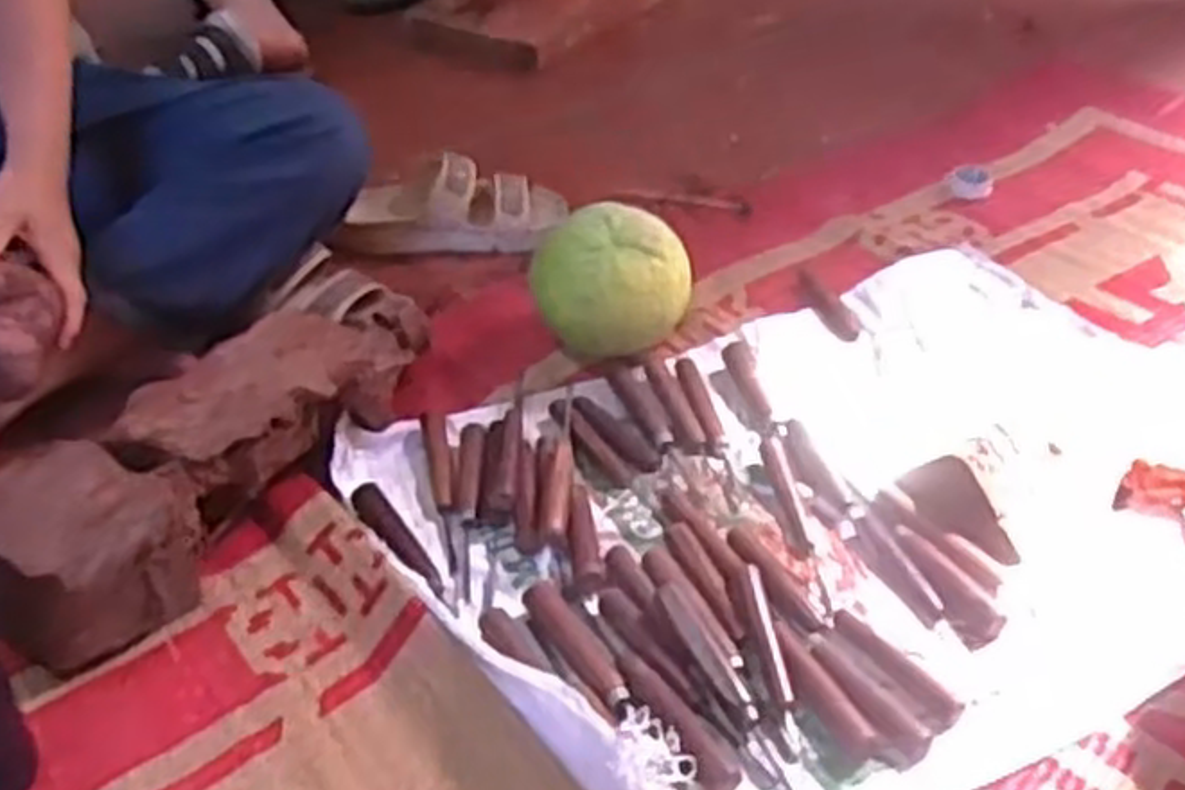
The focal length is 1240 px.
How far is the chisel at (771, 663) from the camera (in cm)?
81.8
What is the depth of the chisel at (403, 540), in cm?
89.6
